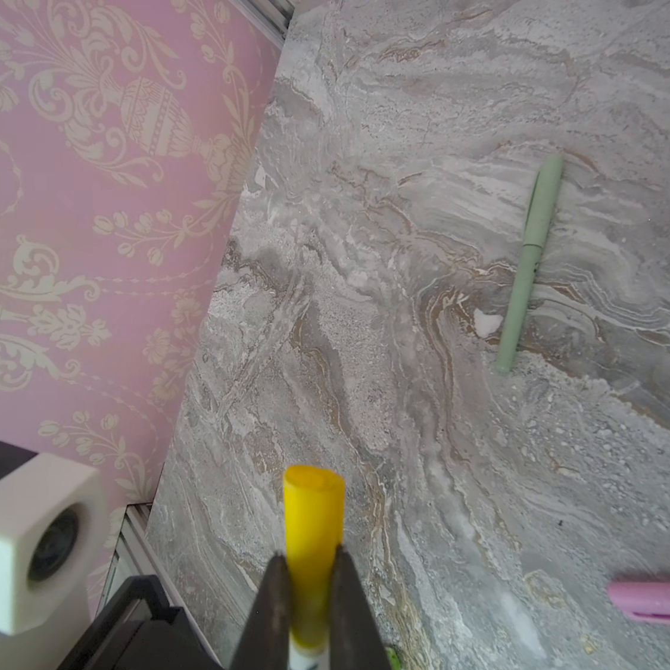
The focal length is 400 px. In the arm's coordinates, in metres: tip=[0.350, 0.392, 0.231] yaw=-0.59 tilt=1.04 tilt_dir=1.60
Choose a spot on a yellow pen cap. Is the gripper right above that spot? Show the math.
Yellow pen cap: pixel (312, 514)
Spot straight below the gripper: (550, 520)
Gap right in the picture ≈ 0.014 m, after correcting for the viewing angle (in raw pixels, the point is left of the landing spot)
Gap up in the picture ≈ 0.014 m
Picture right, in the arm's axes = (cos(yaw), sin(yaw)) = (cos(-0.59), sin(-0.59)) = (0.831, -0.556)
Picture up, in the arm's axes = (-sin(yaw), cos(yaw)) = (0.556, 0.831)
Move = gap right × picture right + gap up × picture up = 0.014 × (0.831, -0.556) + 0.014 × (0.556, 0.831) = (0.019, 0.004) m
Target = tip + move = (0.350, 0.392) + (0.019, 0.004) = (0.369, 0.396) m
Distance to move = √(0.019² + 0.004²) = 0.019 m
Lined up (within 0.02 m)? 0.019 < 0.02, so yes
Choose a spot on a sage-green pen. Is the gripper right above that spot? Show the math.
Sage-green pen: pixel (529, 259)
Spot straight below the gripper: (550, 520)
Gap right in the picture ≈ 0.018 m, after correcting for the viewing angle (in raw pixels, the point is left of the landing spot)
Gap up in the picture ≈ 0.151 m
Picture right, in the arm's axes = (cos(yaw), sin(yaw)) = (cos(-0.59), sin(-0.59)) = (0.831, -0.556)
Picture up, in the arm's axes = (-sin(yaw), cos(yaw)) = (0.556, 0.831)
Move = gap right × picture right + gap up × picture up = 0.018 × (0.831, -0.556) + 0.151 × (0.556, 0.831) = (0.099, 0.115) m
Target = tip + move = (0.350, 0.392) + (0.099, 0.115) = (0.449, 0.507) m
Distance to move = √(0.099² + 0.115²) = 0.152 m
Lined up (within 0.02 m)? 0.152 ≥ 0.02, so no
